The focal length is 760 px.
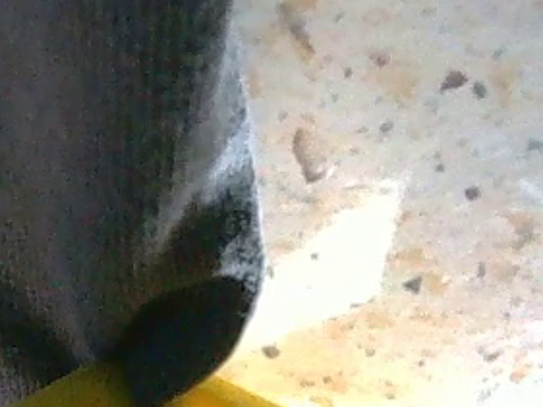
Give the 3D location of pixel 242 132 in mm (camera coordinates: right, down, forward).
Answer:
(-3, -6, 69)

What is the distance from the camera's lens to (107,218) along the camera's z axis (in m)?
0.074

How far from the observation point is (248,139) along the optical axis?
0.228 ft

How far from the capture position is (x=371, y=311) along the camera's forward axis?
0.278 ft

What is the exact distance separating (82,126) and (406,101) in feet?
0.093

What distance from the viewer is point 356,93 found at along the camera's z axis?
0.065 meters

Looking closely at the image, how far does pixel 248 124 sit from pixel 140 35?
0.013 m

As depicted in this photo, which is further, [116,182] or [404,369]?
[404,369]

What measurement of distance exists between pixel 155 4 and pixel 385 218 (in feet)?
0.101

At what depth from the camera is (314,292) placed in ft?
0.273

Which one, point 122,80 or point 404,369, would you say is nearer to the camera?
point 122,80

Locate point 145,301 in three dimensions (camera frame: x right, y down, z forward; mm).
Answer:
(-14, 11, 84)

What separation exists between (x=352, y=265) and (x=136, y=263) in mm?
22

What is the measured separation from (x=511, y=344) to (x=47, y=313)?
51 millimetres

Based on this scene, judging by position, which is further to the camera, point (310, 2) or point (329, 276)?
point (329, 276)

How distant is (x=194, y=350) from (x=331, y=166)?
2.9 cm

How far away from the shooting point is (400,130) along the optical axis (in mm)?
67

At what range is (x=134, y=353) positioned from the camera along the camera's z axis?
88 mm

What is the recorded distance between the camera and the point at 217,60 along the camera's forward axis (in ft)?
0.204

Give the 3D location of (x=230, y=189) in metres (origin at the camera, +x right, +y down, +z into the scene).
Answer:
(-0.004, -0.001, 0.073)

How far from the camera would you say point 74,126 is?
0.067 m
